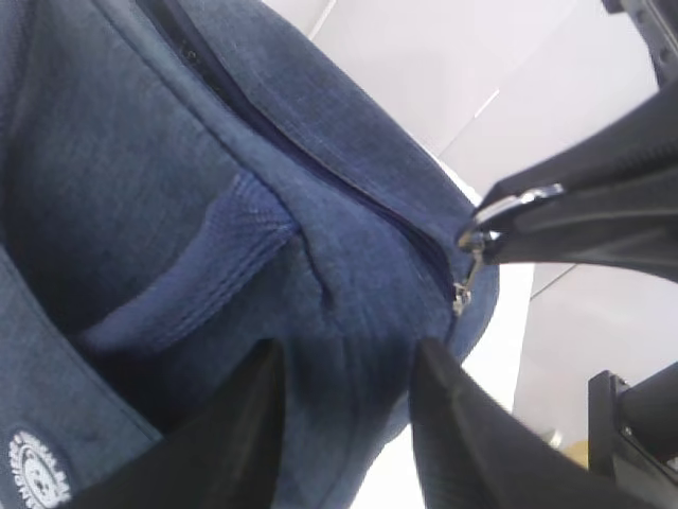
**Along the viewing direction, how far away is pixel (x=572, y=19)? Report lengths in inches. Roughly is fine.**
31 inches

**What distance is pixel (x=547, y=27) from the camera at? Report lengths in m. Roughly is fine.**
0.80 meters

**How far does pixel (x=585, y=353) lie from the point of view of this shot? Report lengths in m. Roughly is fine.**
1.26 meters

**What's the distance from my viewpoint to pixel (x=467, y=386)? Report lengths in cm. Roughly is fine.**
9 centimeters

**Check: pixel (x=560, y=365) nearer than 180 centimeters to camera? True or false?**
true

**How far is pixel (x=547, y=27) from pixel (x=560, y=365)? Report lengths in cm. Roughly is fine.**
84 centimeters

